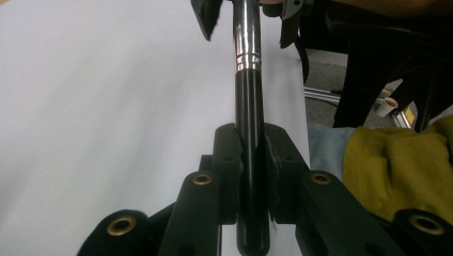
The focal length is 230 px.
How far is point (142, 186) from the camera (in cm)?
20.9
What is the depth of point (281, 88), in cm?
32.0
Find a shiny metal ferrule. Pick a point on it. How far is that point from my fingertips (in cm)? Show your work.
Where the fingertips would meet: at (246, 143), depth ~ 11.4 cm
Shiny metal ferrule: at (246, 16), depth ~ 12.2 cm
Ahead = object depth - fingertip depth = 12.2 - 11.4 = 0.8 cm
Right of the fingertips ~ 0.1 cm
Down from the fingertips ~ -6.6 cm
Total distance = sqrt(ahead**2 + right**2 + down**2) = sqrt(0.8**2 + 0.1**2 + (-6.6)**2) = 6.6 cm
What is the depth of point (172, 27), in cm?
39.0
